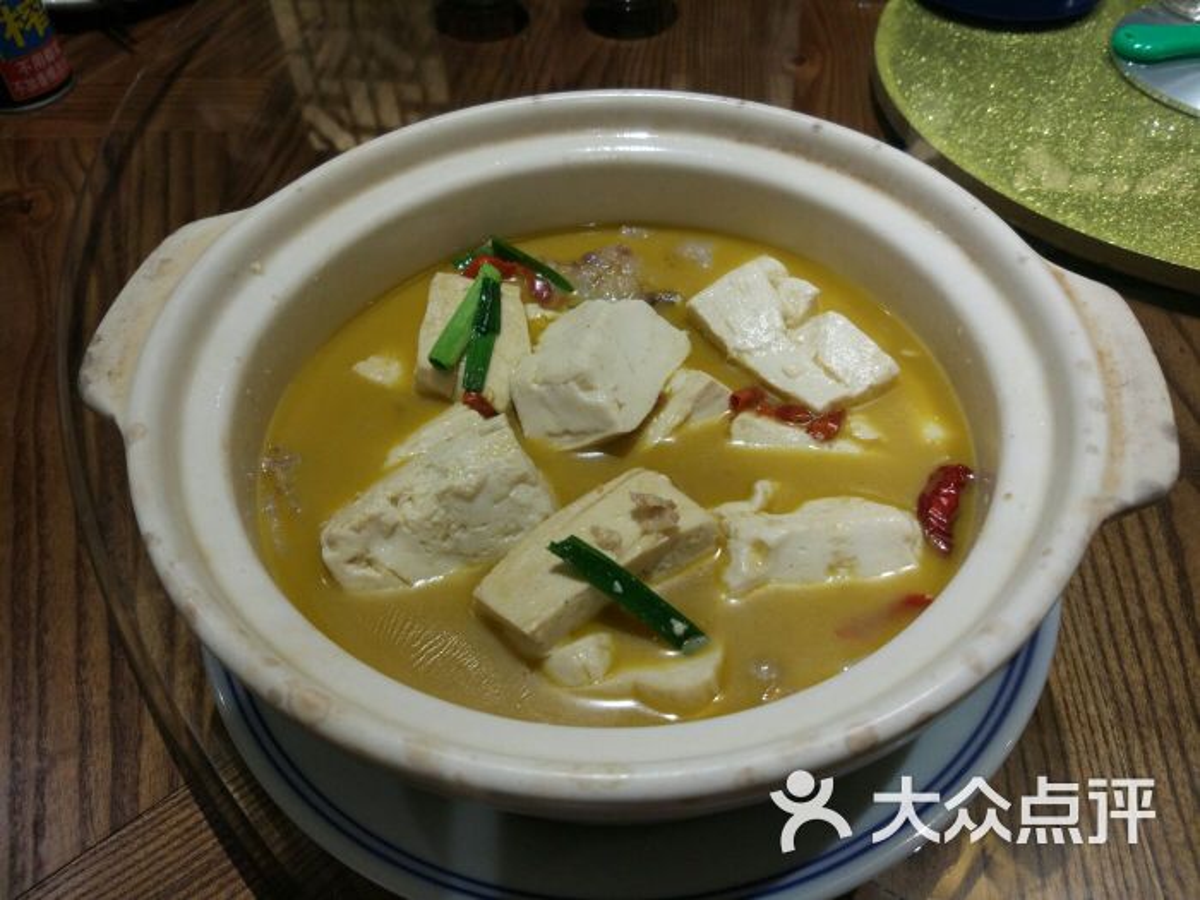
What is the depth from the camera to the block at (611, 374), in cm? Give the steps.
Edges: (645, 301), (545, 446)
Physical span parallel to the image plane ≈ 4.8 cm
Span in the image = √((645 - 545)² + (446 - 301)²) = 176 px
Focal length ≈ 970 px
Depth = focal length · physical span / span in the image = 970 · 4.8 / 176 = 26.5 cm
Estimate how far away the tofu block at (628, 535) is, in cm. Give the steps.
Edges: (490, 622), (688, 496)
Physical span parallel to the image plane ≈ 5.6 cm
Span in the image = √((688 - 490)² + (622 - 496)²) = 235 px
Depth = focal length · physical span / span in the image = 970 · 5.6 / 235 = 23.1 cm
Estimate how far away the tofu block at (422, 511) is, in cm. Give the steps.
Edges: (342, 588), (518, 440)
Physical span parallel to the image plane ≈ 5.7 cm
Span in the image = √((518 - 342)² + (588 - 440)²) = 230 px
Depth = focal length · physical span / span in the image = 970 · 5.7 / 230 = 24.0 cm
